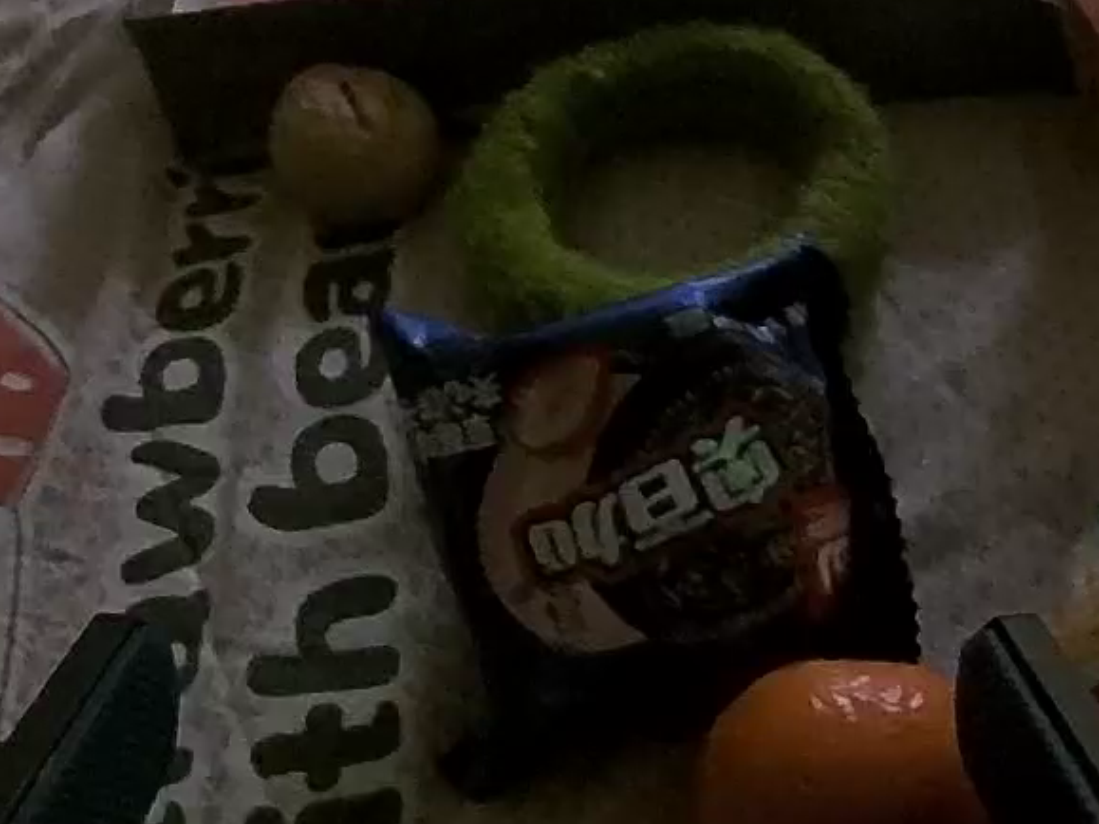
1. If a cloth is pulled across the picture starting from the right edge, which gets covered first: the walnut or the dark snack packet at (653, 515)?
The dark snack packet
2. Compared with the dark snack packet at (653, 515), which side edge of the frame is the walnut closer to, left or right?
Left
